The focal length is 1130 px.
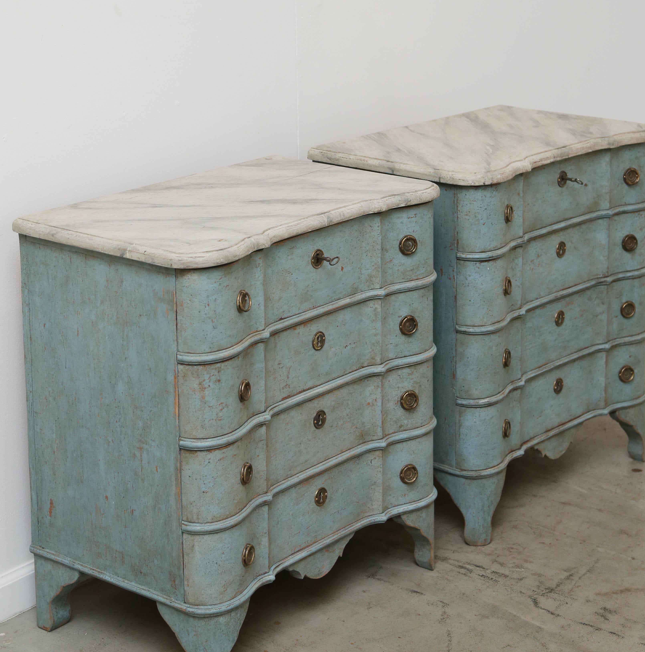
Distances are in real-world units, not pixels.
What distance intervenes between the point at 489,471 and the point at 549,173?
829 millimetres

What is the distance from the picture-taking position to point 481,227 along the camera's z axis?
2890mm

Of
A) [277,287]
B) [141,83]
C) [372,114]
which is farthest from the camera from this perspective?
[372,114]

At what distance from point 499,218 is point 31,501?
4.49ft

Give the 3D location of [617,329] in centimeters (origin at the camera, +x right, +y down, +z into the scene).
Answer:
(90, 1, 344)

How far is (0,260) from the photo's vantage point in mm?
2697

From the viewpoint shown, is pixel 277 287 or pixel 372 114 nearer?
pixel 277 287

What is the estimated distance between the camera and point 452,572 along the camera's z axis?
3.01 m

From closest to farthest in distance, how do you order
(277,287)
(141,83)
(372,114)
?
(277,287) → (141,83) → (372,114)

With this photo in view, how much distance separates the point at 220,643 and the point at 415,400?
77 cm

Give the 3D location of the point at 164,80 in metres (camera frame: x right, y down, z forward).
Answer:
(-0.42, -0.65, 2.98)

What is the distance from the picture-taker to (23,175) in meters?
2.70

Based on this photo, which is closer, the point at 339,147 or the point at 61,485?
the point at 61,485

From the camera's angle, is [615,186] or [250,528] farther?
[615,186]

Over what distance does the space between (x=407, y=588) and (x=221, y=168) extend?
121 cm

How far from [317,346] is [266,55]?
1.09 meters

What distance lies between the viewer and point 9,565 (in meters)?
2.86

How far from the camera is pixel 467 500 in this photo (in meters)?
3.12

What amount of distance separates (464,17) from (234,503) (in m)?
2.21

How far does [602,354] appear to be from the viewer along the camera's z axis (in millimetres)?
3429

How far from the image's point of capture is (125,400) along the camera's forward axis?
2.43 metres

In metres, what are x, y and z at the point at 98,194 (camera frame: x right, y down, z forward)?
(-0.57, -0.33, 2.88)

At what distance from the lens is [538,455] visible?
12.3 ft
